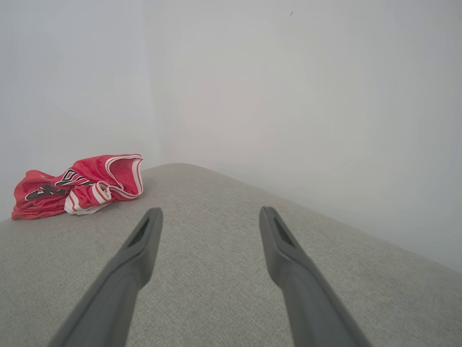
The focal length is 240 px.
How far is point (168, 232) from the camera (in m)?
0.366
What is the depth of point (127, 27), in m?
0.834
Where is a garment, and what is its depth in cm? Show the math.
Location: (102, 180)
Endpoints: (16, 200), (140, 175)
Apparent size = sqrt((140 - 16)^2 + (200 - 175)^2) = 126 px
True size ≈ 22.4 cm
Distance from the camera = focal length * true size / apparent size = 240 * 22.4 / 126 = 42.7 cm
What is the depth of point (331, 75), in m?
0.469
